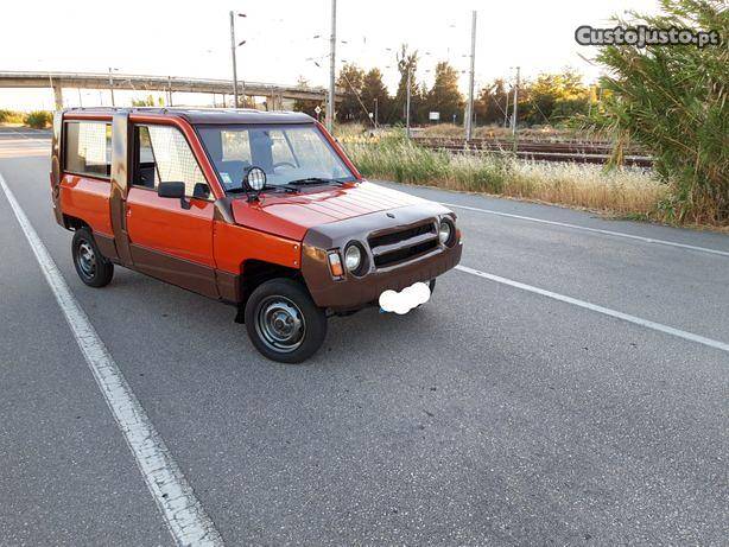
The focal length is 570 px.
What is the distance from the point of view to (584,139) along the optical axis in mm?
10586

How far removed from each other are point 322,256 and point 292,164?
1524 mm

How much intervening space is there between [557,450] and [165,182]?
135 inches

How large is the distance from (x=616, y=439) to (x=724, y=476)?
531 mm

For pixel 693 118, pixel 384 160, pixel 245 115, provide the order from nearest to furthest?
pixel 245 115 < pixel 693 118 < pixel 384 160

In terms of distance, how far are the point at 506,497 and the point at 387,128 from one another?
18.1 m

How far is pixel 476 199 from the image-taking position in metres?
13.0

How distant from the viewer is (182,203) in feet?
15.1

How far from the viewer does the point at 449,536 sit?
250cm

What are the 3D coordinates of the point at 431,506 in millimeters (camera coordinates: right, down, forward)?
(317, 1100, 2693)

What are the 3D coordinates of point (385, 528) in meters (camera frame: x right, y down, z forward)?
(0.09, 1.14, 2.55)

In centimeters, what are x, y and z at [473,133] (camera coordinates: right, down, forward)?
(1111, -1433, 5828)

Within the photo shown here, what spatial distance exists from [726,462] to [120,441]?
3.30m

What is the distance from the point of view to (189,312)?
532 centimetres

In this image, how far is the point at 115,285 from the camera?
20.3ft

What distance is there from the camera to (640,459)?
3.05 metres

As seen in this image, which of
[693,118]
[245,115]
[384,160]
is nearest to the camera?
[245,115]

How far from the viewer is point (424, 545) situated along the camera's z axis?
8.06 ft

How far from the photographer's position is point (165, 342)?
4.64 metres

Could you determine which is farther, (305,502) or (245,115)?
(245,115)

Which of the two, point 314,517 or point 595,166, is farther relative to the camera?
point 595,166

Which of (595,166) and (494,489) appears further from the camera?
(595,166)

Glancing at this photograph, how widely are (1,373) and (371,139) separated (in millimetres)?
17536
